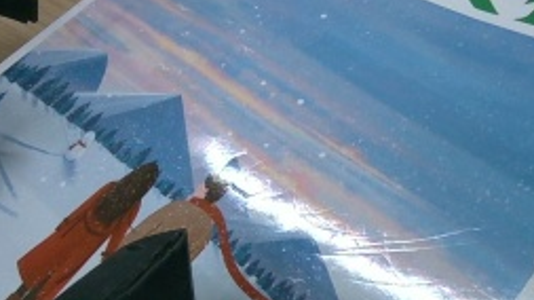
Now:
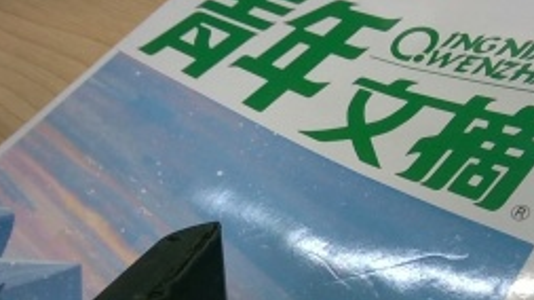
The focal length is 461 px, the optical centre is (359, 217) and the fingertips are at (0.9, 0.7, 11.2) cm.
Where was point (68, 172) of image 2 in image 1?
[160, 17]
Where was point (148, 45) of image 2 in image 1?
out of view
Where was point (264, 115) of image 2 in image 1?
out of view
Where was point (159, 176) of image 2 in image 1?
[258, 18]
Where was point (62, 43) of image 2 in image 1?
out of view
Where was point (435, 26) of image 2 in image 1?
out of view
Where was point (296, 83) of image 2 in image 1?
out of view
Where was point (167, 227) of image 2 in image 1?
[271, 62]
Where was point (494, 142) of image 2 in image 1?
out of view
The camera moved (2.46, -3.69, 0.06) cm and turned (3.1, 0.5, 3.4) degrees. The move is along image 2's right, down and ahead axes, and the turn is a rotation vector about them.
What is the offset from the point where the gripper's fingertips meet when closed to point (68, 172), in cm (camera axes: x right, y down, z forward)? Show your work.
In image 1: (160, 17)
Lens distortion: small
With the camera's turn undone = (160, 17) rotated by (-3.1, -0.5, -3.4) degrees = (149, 57)
Shift in y = 57 - 172 = -115 px
Pixels from centre = 57 - 217 = -160 px
Depth = (focal length * move down - pixels from centre * move ahead) / shift = (461 * (-3.69) - (-160) * 0.06) / (-115) = (-1701.09 - (-9.6)) / (-115) = -1691.49 / (-115) = 14.7 cm
Right of the camera = (x - centre x) * depth / focal length = (68 - 359) * 14.7 / 461 = -9.3 cm
Down from the camera = (y - centre y) * depth / focal length = (172 - 217) * 14.7 / 461 = -1.4 cm
Offset = (right, down, depth) - fingertips = (-9.3, -1.4, 14.7) - (0.9, 0.7, 11.2) = (-10.2, -2.1, 3.5) cm
Between the fingers? no
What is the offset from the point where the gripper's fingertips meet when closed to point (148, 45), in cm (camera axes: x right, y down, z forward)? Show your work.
In image 1: out of view, so can't triangulate
Depth: about 18.0 cm
Right of the camera = (x - centre x) * depth / focal length = (148 - 359) * 18.0 / 461 = -8.2 cm
Down from the camera = (y - centre y) * depth / focal length = (45 - 217) * 18.0 / 461 = -6.7 cm
Offset = (right, down, depth) - fingertips = (-8.2, -6.7, 18.0) - (0.9, 0.7, 11.2) = (-9.1, -7.4, 6.8) cm
Between the fingers? no
